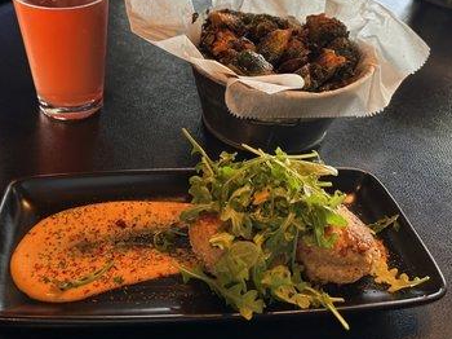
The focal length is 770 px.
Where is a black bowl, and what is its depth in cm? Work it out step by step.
Position in the image: (255, 127)
Edges: (200, 104), (318, 144)
Span in the image = √((318 − 200)² + (144 − 104)²) = 125 px
Actual span ≈ 9.5 cm
Distance = focal length × actual span / span in the image = 770 × 9.5 / 125 = 58.5 cm
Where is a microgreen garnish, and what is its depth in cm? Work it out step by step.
Position in the image: (271, 228)
Edges: (184, 132), (395, 290)
Span in the image = √((395 − 184)² + (290 − 132)²) = 264 px
Actual span ≈ 16.6 cm
Distance = focal length × actual span / span in the image = 770 × 16.6 / 264 = 48.4 cm
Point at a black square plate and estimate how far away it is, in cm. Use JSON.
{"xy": [173, 290], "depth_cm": 49.5}
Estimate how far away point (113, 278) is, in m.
0.499
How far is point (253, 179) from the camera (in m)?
0.511
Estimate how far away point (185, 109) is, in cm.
66.7
